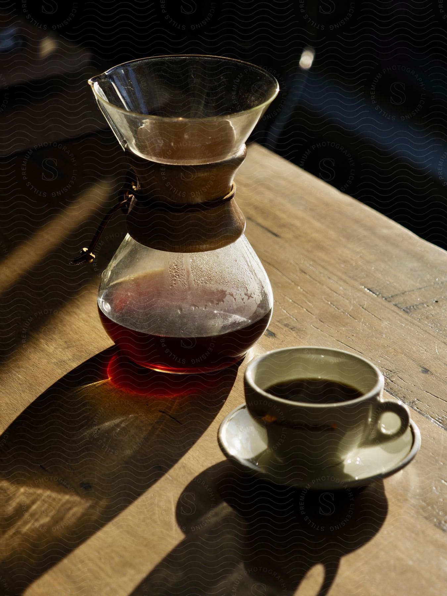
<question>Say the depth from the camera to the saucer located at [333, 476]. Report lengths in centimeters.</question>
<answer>67.8 centimeters.</answer>
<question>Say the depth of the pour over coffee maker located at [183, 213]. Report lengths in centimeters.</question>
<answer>74.2 centimeters.</answer>
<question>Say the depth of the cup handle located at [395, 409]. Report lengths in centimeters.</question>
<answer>68.3 centimeters.</answer>
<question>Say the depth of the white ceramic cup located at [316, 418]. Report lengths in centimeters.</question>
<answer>66.1 centimeters.</answer>
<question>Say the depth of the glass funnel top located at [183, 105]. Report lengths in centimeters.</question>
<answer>81.0 centimeters.</answer>
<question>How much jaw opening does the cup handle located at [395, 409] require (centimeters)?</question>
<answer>2.4 centimeters.</answer>
